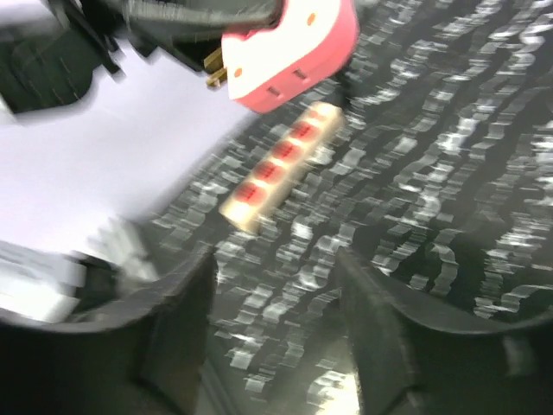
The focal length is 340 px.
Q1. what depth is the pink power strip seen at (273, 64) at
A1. 0.125 m

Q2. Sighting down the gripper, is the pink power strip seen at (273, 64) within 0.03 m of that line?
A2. No

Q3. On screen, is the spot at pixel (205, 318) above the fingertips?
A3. No

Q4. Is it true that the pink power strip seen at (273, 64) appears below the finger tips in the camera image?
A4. No

